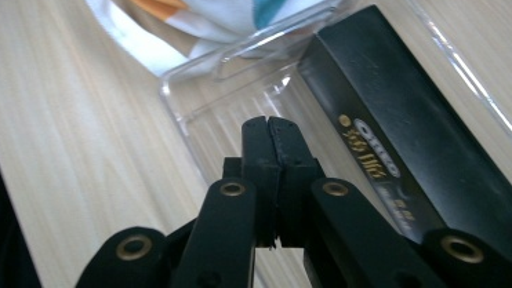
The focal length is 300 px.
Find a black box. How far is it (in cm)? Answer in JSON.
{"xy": [439, 182], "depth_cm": 16.2}
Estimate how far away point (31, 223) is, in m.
0.20
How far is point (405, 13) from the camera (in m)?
0.27
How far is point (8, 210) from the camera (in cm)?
29.1
